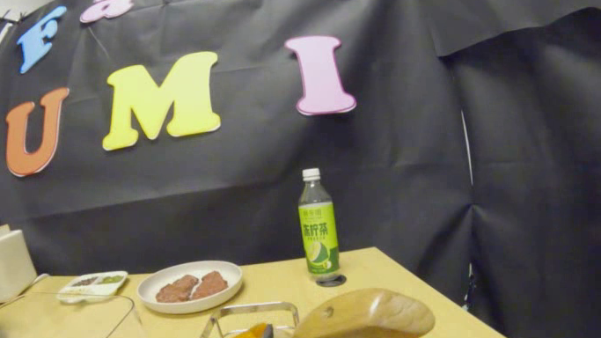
What depth does the camera see the spot at pixel [183, 234] at in centimeters?
66.9

What's the distance from my viewpoint to the spot at pixel [375, 196] in centimeters?
75.8

From where this photo was taken, how far away is the spot at pixel [378, 270] in centimeters?
46.5

I'm checking: the spot at pixel [267, 33] further than 53 cm from the camera?
yes

What is the distance between the camera and the spot at pixel [168, 61] in centimeters?
73.6

Looking at this photo, would you say the spot at pixel [191, 38] is nearer to the camera than the spot at pixel [182, 296]?
no

